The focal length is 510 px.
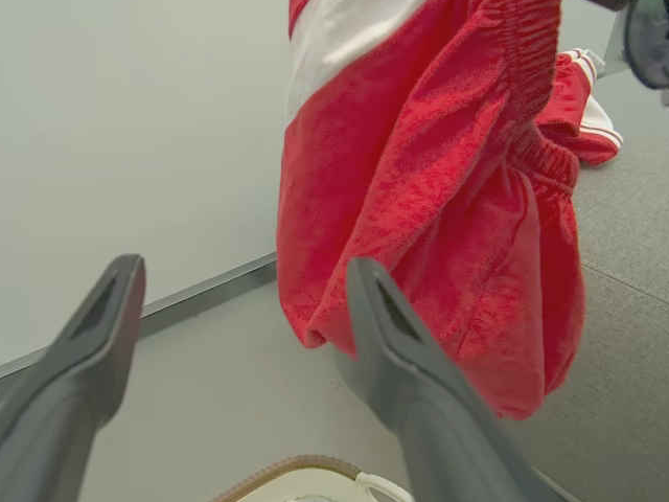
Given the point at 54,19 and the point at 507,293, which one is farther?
the point at 54,19

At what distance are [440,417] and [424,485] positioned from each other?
0.01 meters

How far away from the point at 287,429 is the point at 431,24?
2.009ft

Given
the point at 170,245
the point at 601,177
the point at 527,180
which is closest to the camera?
the point at 527,180

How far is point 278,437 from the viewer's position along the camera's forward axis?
2.222ft

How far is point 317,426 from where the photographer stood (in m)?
0.70

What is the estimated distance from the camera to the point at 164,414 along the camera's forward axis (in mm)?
685

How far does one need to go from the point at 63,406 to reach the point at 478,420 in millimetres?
59

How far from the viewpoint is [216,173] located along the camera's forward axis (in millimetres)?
754

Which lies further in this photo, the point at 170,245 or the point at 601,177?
the point at 170,245

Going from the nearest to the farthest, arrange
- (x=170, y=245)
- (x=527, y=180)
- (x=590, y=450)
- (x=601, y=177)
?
(x=527, y=180), (x=590, y=450), (x=601, y=177), (x=170, y=245)

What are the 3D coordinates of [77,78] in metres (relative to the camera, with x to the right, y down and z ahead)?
(-0.299, -0.205, 0.554)

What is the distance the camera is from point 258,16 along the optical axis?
0.70 meters

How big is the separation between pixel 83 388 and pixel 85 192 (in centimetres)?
62.0

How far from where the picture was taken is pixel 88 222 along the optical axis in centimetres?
63.7

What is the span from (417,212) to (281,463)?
0.37m

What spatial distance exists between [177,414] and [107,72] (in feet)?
1.52

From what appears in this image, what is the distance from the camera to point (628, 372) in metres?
0.46

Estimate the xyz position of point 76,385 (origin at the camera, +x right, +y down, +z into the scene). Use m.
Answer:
(-0.039, 0.020, 0.072)

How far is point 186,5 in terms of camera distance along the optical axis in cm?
61.5

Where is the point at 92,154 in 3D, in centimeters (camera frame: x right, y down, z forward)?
(-30.4, -12.4, 60.4)

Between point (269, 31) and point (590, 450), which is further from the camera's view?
point (269, 31)

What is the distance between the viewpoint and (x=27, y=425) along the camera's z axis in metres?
0.06
